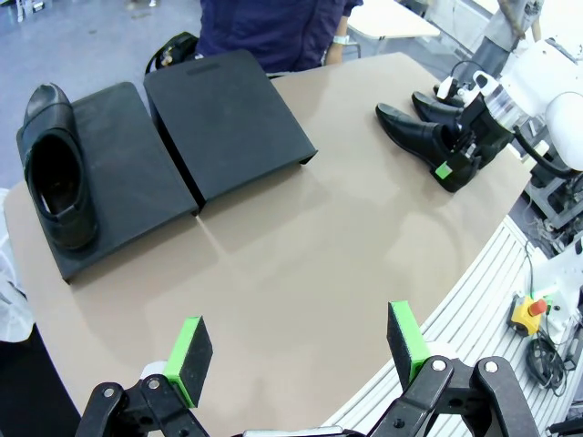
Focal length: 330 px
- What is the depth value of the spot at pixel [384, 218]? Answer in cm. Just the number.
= 59.4
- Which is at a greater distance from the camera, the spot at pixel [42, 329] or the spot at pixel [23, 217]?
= spot at pixel [23, 217]
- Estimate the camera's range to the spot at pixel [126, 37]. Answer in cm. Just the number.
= 210.8
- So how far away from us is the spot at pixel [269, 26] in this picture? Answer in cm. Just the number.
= 64.7
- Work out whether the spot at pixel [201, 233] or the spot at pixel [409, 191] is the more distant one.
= spot at pixel [409, 191]
